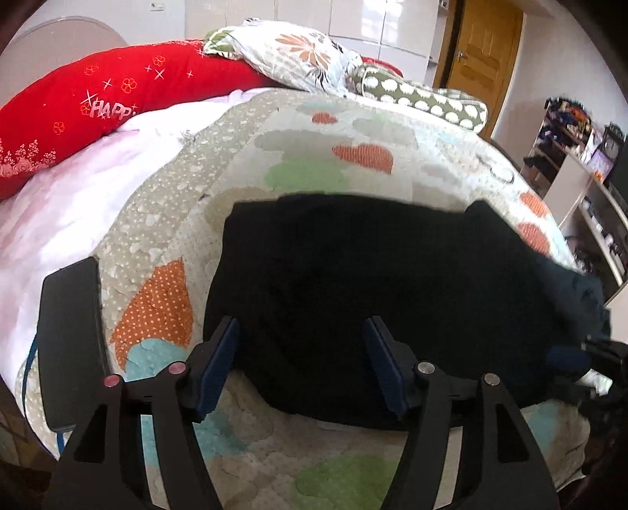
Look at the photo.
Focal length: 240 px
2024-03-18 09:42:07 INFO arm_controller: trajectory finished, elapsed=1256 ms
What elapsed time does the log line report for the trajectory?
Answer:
1256 ms
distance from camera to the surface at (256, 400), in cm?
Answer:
12.0 centimeters
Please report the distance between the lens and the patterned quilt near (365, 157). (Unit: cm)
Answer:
31.0 centimeters
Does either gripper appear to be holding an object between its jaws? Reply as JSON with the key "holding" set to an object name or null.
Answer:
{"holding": null}
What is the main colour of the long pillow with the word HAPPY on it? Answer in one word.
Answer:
Red
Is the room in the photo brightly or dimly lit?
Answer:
The room is brightly lit, with pale walls and glossy reflections on the cabinets.
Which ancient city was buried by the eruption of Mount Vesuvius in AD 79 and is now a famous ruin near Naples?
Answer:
Pompeii
